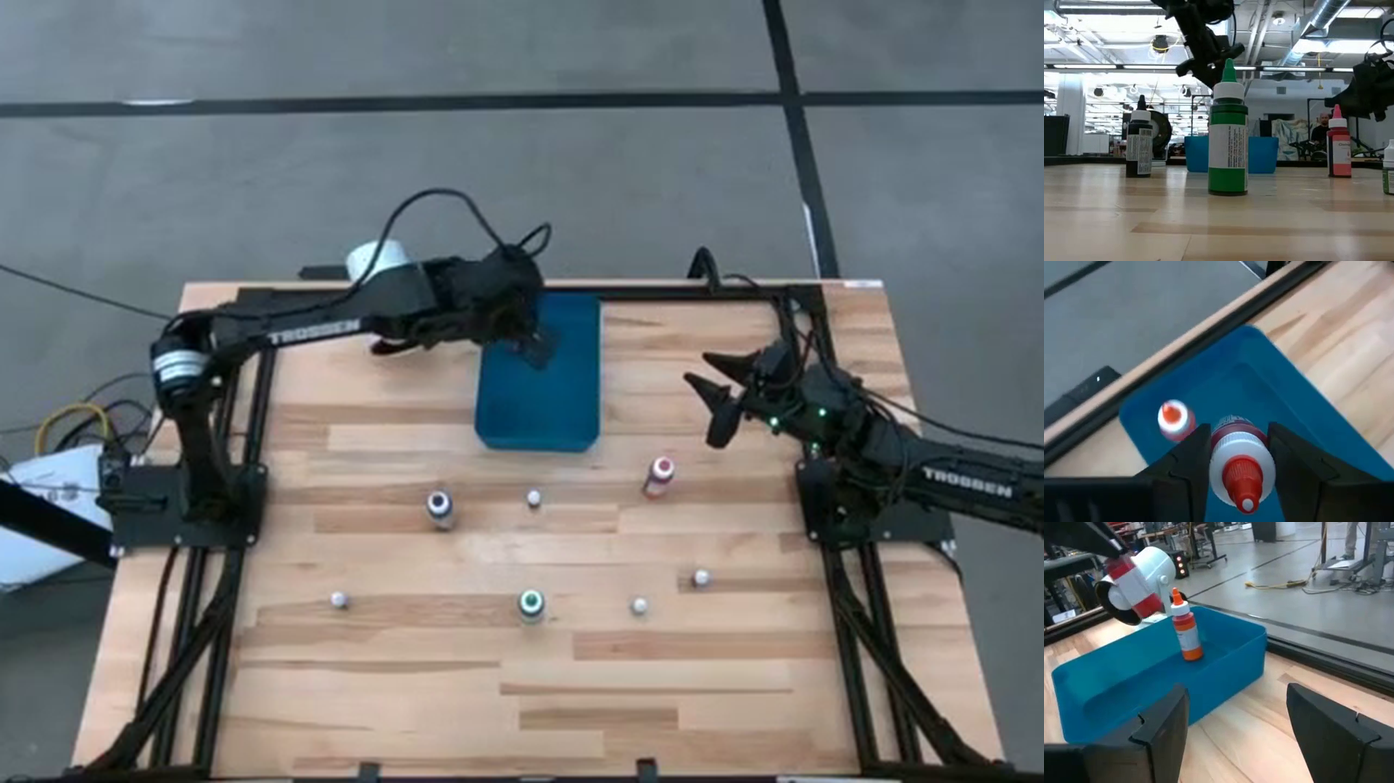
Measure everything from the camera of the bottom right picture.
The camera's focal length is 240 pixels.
**The orange-bodied bottle at 1188,630 right of the gripper? Return JSON.**
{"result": false}

**Please estimate how far the orange-bodied bottle at 1188,630 lies ahead of the gripper tips along its pointing axis. Measure in centimetres. No need to be exact. Return JSON.**
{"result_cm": 27}

